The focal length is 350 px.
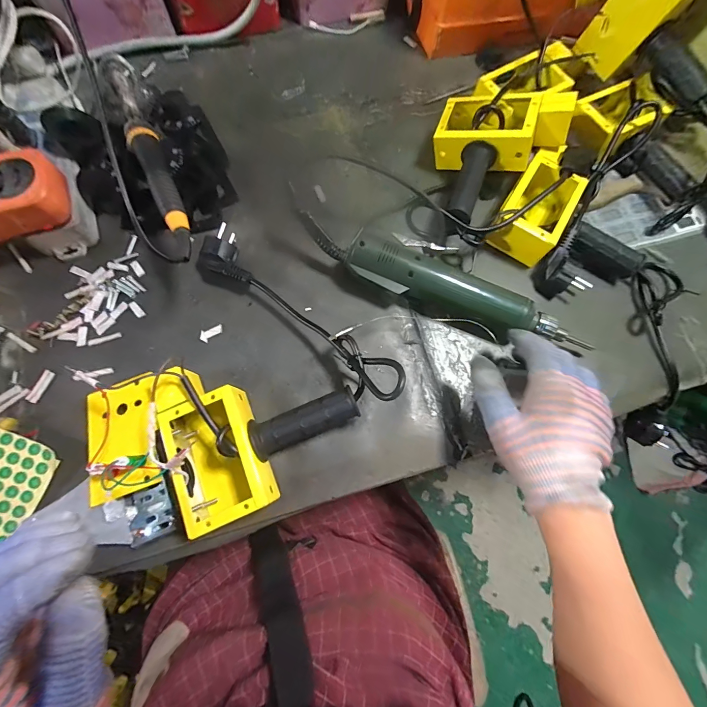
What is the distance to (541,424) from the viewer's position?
0.809ft

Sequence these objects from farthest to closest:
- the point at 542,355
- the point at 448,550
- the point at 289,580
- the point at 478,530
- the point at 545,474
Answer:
the point at 478,530, the point at 448,550, the point at 289,580, the point at 542,355, the point at 545,474

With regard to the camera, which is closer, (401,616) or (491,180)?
(401,616)

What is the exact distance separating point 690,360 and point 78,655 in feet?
1.73

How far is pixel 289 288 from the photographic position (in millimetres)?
357

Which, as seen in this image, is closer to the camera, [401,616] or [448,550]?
[401,616]

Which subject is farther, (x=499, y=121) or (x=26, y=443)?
(x=499, y=121)

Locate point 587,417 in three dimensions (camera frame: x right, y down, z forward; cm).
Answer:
(16.8, 4.6, 24.9)

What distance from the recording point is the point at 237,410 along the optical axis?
0.930 feet

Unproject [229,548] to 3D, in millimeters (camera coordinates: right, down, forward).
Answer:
(-150, 237, 421)

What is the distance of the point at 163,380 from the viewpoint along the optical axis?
0.28m

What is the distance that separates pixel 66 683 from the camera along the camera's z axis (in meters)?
0.16

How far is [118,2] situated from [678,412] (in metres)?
1.47

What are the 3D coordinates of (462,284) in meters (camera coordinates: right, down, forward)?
(0.102, -0.065, 0.325)

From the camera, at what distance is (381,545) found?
0.40 meters

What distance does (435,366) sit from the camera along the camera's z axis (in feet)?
1.11

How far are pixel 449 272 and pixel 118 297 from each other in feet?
1.06

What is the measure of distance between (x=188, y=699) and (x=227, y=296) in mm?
356

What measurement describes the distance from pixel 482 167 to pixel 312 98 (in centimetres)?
23.0

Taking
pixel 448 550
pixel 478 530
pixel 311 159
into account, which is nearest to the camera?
pixel 311 159

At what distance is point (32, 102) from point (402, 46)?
44.7 centimetres

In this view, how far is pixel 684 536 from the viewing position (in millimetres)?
1018

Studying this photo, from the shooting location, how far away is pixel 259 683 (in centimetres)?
28.0
